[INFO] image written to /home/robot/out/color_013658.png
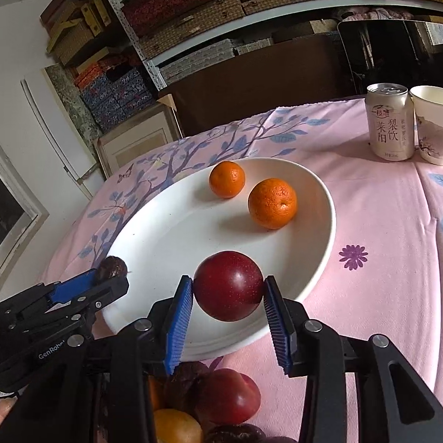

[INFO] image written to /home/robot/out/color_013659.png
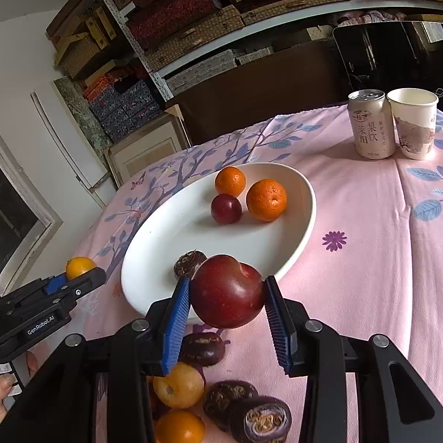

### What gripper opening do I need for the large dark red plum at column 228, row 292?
Looks like 3.8 cm.

